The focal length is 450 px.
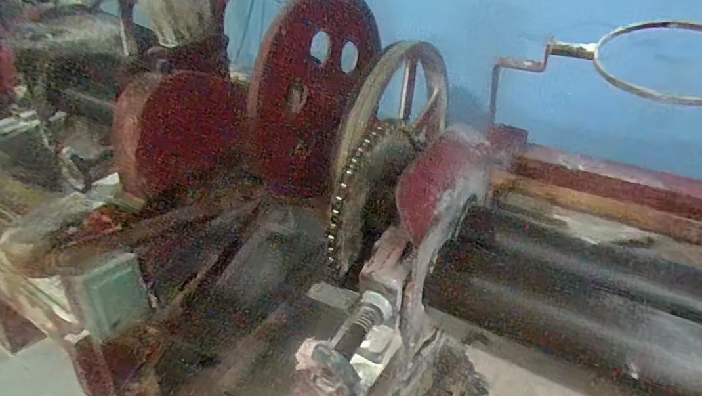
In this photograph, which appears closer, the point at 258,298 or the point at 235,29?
the point at 258,298

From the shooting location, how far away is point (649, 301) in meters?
1.145

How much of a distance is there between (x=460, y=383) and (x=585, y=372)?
0.977 ft

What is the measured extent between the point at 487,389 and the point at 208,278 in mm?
954

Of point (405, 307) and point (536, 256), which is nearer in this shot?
point (405, 307)

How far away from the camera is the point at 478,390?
3.494ft

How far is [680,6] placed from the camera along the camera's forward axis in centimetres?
149.0

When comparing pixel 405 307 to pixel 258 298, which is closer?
pixel 405 307

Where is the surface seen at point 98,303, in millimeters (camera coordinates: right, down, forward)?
(-679, 283, 1221)

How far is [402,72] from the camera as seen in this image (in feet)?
3.809

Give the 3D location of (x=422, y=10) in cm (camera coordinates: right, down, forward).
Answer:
(32.0, -83.5, 198.3)

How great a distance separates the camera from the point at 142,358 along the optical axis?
4.719 ft

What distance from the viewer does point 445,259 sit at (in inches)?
50.63

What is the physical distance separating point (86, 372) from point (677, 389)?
1.521 m

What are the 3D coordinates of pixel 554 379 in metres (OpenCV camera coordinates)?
(0.476, 0.425, 1.067)

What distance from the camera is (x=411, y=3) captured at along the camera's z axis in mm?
1983

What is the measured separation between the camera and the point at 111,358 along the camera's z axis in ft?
4.442

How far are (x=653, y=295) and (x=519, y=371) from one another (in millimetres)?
402

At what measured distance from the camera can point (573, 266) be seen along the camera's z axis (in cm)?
124.8

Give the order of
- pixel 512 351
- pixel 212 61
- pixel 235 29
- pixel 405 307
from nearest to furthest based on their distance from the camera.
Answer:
pixel 405 307 → pixel 512 351 → pixel 212 61 → pixel 235 29

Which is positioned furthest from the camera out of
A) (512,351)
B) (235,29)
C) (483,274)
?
(235,29)

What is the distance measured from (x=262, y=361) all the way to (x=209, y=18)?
1273 millimetres

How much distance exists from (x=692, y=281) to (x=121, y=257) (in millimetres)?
1455
